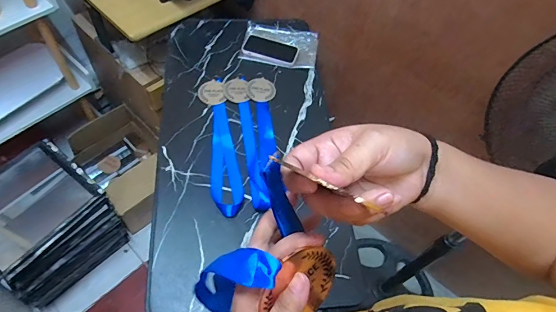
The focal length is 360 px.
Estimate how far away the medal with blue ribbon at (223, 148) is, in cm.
81.8
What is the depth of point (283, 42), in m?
0.992
